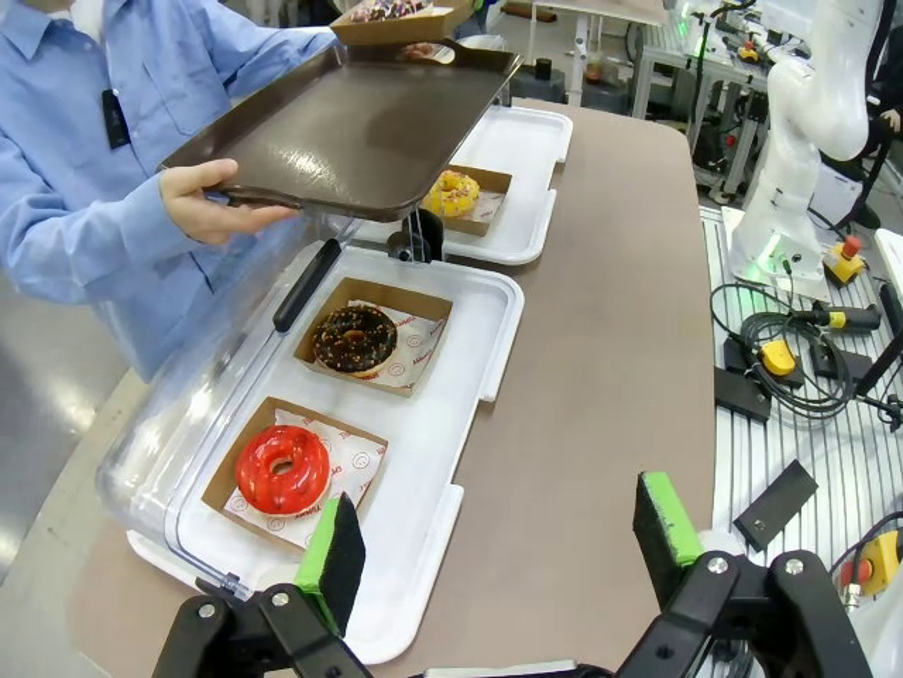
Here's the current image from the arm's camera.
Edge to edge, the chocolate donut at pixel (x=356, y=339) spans 92 mm.
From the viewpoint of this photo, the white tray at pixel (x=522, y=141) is 862 mm away.
